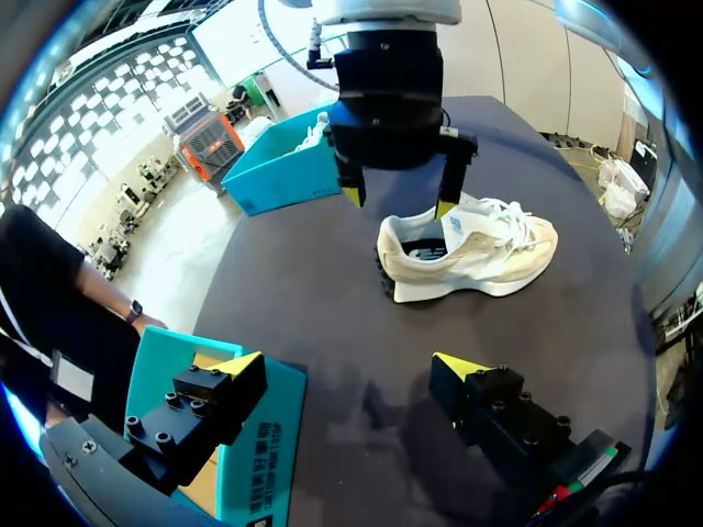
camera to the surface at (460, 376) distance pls About 7.7 centimeters.
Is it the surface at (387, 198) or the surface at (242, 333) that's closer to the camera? The surface at (242, 333).
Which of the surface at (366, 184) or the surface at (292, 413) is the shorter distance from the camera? The surface at (292, 413).
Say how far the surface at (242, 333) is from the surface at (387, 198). About 40.5 centimeters.
